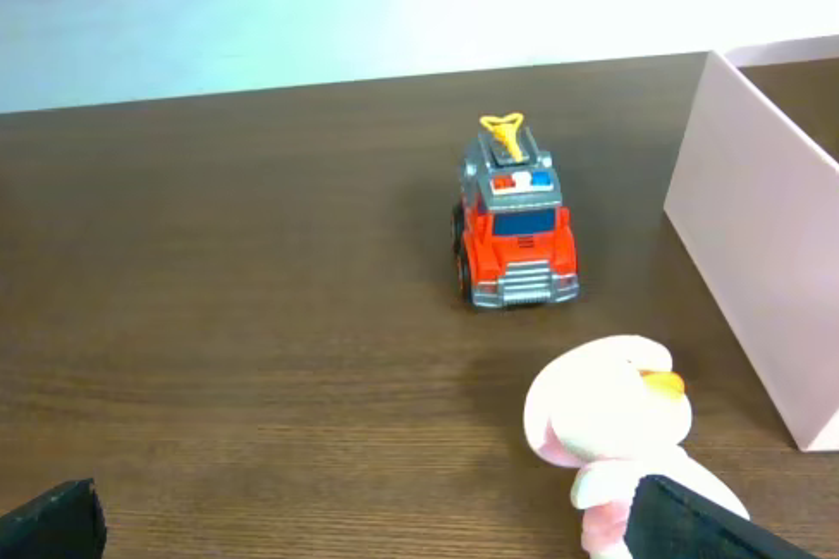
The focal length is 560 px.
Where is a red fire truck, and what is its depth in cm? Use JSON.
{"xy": [516, 239], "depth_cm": 29.2}
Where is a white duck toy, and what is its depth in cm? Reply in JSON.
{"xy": [609, 413], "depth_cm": 21.2}
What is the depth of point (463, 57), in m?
0.568
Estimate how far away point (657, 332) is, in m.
0.293
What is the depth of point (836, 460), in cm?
23.1
